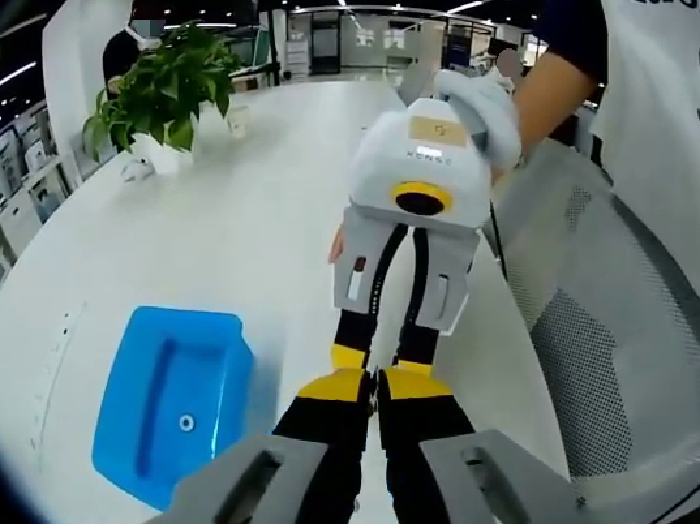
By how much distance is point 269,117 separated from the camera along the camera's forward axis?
81.9cm

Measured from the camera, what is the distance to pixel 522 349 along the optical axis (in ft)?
0.725

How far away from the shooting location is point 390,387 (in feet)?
0.309

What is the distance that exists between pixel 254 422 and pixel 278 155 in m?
0.524

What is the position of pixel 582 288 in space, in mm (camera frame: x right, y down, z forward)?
(251, 34, 220)

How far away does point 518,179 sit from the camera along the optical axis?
1.017 feet

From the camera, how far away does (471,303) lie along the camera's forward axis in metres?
0.267

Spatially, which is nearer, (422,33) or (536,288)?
(536,288)

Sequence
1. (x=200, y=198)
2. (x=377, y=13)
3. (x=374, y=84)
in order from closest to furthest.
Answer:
(x=200, y=198), (x=374, y=84), (x=377, y=13)

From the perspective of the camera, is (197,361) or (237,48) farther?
(237,48)

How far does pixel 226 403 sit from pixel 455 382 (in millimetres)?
184

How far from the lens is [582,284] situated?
0.723 feet

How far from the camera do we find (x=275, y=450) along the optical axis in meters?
0.054

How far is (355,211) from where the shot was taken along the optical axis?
0.173 meters

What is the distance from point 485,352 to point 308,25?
7090 millimetres

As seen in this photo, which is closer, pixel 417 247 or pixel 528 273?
pixel 417 247

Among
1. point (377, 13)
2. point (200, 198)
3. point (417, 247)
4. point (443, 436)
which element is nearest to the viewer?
point (443, 436)

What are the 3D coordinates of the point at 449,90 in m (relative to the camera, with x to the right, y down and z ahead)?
(0.049, -0.087, 0.114)

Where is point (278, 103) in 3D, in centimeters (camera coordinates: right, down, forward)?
(-31.9, -66.8, 100.6)

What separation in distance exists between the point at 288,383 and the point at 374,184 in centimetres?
18.0

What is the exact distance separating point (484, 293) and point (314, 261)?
197 mm

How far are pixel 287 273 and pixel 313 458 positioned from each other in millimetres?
265

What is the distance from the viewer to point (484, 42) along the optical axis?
12.668ft
